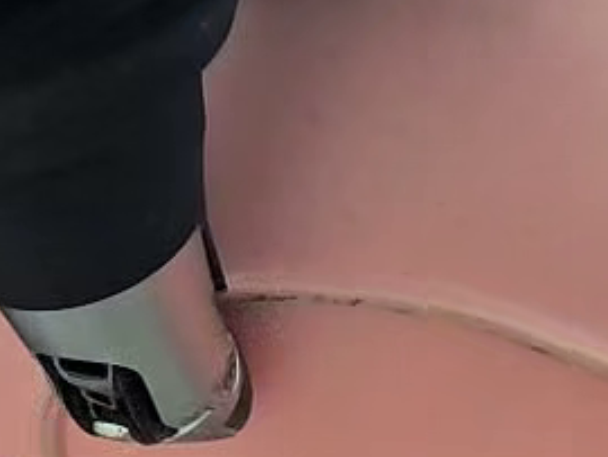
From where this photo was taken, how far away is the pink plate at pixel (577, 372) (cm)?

That's 8.7 cm.

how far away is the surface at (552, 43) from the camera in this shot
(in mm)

80 mm from the camera.

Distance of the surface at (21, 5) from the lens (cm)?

4.7 cm, roughly.

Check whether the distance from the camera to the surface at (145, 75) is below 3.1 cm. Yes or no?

No

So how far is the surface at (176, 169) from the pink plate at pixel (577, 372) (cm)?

Estimated: 5.6 cm.

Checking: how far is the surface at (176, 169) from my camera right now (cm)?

About 6.5 cm from the camera.

